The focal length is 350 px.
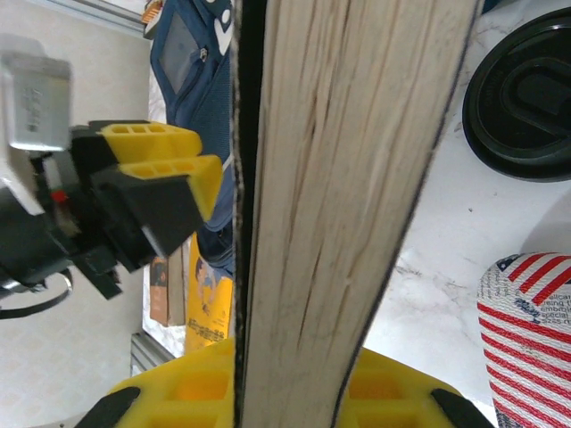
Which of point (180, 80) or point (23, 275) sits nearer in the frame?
point (23, 275)

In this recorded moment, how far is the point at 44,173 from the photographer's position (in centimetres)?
19.2

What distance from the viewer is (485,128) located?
200 millimetres

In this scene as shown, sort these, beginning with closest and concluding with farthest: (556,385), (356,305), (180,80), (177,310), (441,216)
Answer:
(356,305)
(556,385)
(441,216)
(180,80)
(177,310)

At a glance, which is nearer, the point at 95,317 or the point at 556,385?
the point at 556,385

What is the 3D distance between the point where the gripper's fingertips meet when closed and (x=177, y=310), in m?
0.525

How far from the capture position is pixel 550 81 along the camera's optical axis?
0.571 feet

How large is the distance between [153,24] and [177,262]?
47.9cm

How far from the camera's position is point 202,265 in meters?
0.502

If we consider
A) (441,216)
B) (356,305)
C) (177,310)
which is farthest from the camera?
(177,310)

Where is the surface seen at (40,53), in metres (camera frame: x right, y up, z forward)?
(-0.106, 0.071, 0.151)

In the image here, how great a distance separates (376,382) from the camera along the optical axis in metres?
0.069

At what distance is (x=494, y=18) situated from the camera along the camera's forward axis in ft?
0.701

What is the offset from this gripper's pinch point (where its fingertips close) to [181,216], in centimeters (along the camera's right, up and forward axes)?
(-6.1, 3.6, 11.1)

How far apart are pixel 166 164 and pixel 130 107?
714 millimetres

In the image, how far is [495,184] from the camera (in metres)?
0.212

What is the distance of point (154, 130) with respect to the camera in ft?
0.793

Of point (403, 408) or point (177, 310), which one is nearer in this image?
point (403, 408)

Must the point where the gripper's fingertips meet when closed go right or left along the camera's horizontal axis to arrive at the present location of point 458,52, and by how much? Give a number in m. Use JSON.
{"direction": "right", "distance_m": 0.021}

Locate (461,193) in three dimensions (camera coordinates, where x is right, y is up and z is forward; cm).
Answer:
(11.5, 1.6, 22.7)

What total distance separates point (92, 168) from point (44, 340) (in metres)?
0.678

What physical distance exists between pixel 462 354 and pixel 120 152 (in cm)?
25.5

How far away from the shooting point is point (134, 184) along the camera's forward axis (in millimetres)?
182

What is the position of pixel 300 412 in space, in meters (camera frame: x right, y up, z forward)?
(0.002, -0.032, 0.057)

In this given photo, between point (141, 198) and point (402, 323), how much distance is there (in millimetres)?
200

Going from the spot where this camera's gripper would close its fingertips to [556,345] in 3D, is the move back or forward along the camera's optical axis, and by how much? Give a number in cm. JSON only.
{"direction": "forward", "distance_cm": 6.3}

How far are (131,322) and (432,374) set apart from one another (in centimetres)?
75.1
